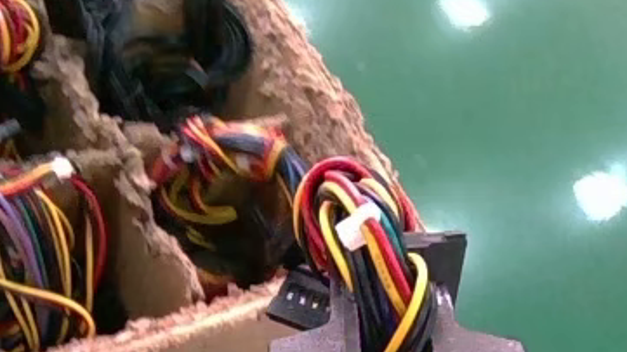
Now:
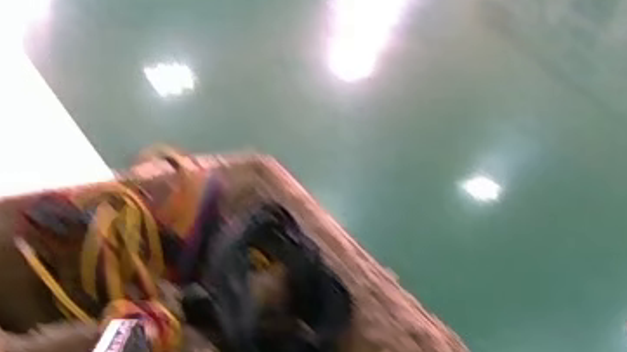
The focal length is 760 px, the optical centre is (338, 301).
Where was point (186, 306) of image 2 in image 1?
[50, 3]
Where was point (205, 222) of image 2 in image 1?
out of view
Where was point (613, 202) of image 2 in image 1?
[590, 49]
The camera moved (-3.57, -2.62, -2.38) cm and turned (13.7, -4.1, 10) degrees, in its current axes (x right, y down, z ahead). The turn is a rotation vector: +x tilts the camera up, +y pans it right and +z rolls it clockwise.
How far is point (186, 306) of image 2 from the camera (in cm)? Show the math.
Same point in image 1: (50, 3)
Lens distortion: small
Corrected for the turn = (50, 3) rotated by (-13.7, 4.1, -10) degrees = (96, 247)
Shift in x = 96 - 186 = -90 px
Pixels from centre = 96 - 338 = -242 px
Depth = (focal length · move right - pixels from centre · move ahead) / shift = (760 · (-3.57) - (-242) · (-2.38)) / (-90) = (-2713.2 - 575.96) / (-90) = -3289.16 / (-90) = 36.5 cm
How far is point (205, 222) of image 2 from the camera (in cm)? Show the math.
Same point in image 1: out of view, so can't triangulate
Estimated depth ≈ 39.1 cm
